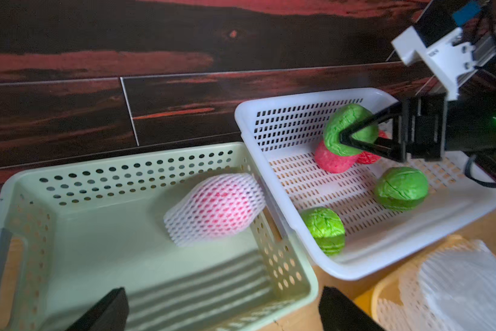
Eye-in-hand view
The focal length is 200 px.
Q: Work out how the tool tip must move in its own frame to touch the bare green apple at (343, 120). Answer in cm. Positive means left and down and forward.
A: (-19.0, -2.7, 25.8)
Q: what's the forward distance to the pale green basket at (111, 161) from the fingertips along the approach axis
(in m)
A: 0.170
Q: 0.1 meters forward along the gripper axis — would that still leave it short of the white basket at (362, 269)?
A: No
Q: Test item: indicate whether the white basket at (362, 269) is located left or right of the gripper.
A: right
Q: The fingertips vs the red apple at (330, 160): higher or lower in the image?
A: Lower
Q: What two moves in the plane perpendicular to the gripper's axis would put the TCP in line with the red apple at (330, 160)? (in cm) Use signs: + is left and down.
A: (-20.4, 4.6)
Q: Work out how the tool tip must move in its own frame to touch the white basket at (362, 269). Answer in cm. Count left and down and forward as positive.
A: (-14.1, 7.4, 8.1)
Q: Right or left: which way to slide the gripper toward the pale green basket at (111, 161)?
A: left
